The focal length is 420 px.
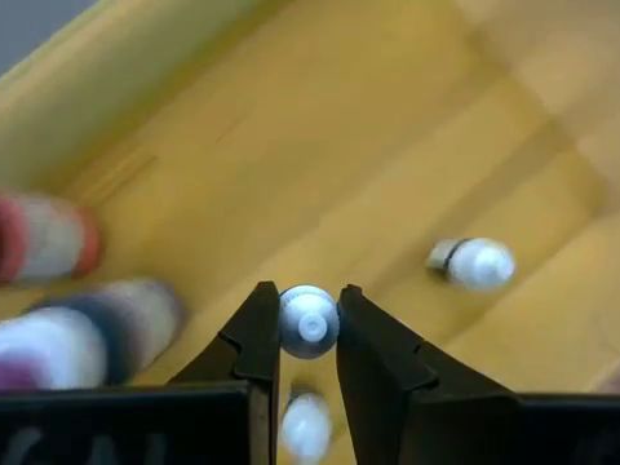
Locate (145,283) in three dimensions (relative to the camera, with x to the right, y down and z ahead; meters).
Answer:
(-0.069, 0.021, 0.171)

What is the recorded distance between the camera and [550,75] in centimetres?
20.3

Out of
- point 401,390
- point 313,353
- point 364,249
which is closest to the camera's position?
point 401,390

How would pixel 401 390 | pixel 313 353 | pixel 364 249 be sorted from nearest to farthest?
pixel 401 390, pixel 313 353, pixel 364 249

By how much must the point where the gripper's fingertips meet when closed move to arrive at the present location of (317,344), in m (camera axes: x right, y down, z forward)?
(-0.001, 0.006, -0.013)

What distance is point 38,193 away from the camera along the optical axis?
0.603ft

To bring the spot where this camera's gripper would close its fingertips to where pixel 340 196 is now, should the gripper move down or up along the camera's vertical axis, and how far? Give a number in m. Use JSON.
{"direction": "up", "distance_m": 0.036}

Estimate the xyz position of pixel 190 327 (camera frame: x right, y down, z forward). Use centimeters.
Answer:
(-5.5, 4.3, 18.7)

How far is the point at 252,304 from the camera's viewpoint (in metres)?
0.090

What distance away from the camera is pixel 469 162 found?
0.652 ft

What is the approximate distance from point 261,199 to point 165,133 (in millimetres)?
55

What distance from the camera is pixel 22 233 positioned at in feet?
0.414

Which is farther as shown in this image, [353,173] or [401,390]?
[353,173]

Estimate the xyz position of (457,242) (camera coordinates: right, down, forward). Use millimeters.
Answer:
(64, 4, 187)

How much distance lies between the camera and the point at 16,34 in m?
0.190

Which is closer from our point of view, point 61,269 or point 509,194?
point 61,269

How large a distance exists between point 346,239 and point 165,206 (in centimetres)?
8.6

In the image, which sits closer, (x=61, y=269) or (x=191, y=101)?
(x=61, y=269)

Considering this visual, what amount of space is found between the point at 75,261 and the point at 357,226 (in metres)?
0.121

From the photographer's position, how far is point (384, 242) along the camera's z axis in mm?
194

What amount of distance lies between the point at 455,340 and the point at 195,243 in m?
0.128

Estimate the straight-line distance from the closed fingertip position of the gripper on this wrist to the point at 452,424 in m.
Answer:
0.064

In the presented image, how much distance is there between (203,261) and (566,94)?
18.7 cm

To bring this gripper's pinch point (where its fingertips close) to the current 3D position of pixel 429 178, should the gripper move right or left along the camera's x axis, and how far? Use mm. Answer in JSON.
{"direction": "right", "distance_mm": 52}

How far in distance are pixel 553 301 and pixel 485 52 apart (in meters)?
0.121

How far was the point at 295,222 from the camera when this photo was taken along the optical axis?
19.5cm

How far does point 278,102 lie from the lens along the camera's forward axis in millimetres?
198
